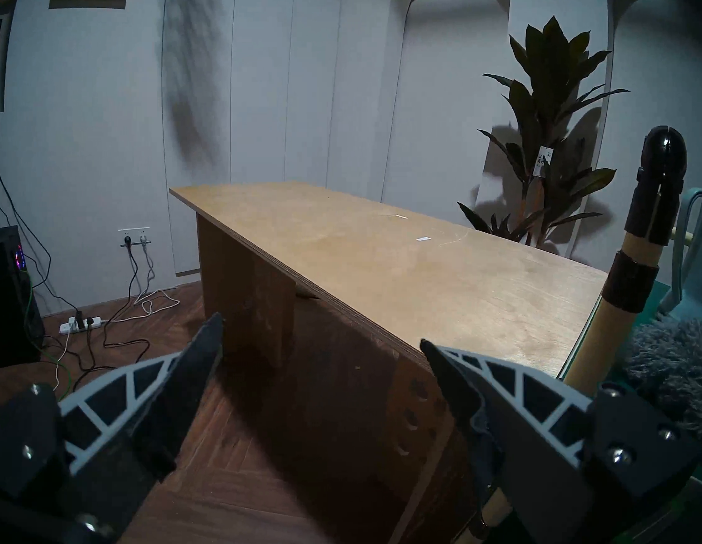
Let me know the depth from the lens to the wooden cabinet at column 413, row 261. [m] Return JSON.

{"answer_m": 0.569}

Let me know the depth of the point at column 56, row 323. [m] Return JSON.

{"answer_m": 1.341}

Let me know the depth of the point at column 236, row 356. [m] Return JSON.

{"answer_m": 1.365}

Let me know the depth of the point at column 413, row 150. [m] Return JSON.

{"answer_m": 2.059}

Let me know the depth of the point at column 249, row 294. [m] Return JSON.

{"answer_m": 1.357}

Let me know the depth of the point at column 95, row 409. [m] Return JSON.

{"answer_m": 0.060}

